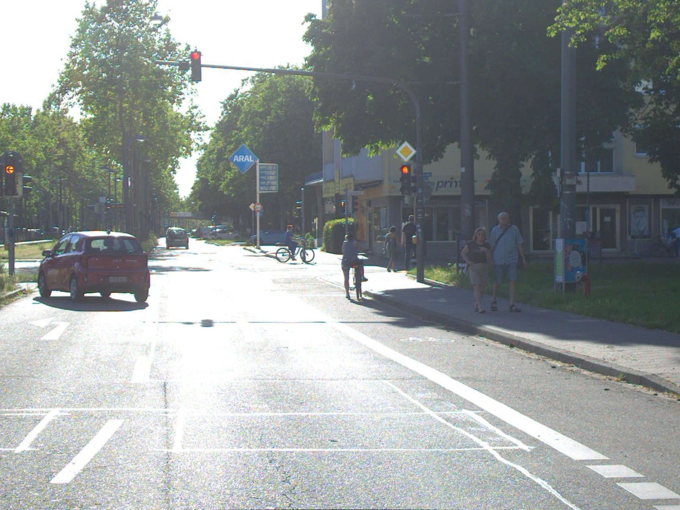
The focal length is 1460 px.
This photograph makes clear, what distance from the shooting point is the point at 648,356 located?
54.6 ft

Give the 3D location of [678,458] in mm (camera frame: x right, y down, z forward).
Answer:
(2246, 1339, 9670)

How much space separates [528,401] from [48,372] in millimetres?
5267

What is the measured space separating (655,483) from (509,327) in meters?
13.2

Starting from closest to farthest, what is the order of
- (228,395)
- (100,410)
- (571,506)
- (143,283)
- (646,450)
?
(571,506) → (646,450) → (100,410) → (228,395) → (143,283)

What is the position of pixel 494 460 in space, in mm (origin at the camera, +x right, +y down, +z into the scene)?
(1018, 1347, 9605)

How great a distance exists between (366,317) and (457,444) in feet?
52.8

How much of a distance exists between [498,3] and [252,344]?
2100 centimetres

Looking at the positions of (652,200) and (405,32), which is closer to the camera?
(405,32)

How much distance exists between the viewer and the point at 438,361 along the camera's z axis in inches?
674

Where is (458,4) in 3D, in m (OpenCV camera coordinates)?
(3.35, -7.01, 41.09)

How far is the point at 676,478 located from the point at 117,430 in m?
4.09

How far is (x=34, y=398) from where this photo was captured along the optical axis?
12.7 metres

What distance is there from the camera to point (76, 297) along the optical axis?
31415 millimetres

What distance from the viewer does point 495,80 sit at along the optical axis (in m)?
43.3

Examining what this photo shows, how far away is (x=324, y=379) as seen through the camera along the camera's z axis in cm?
1513

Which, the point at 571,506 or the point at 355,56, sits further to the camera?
the point at 355,56

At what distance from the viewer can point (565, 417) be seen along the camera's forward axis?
468 inches

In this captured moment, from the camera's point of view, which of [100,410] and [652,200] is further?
[652,200]

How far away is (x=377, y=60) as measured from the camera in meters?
40.0

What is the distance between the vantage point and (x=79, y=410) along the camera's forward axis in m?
11.9

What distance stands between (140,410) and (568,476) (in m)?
4.28

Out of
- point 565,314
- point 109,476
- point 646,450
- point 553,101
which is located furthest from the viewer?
point 553,101
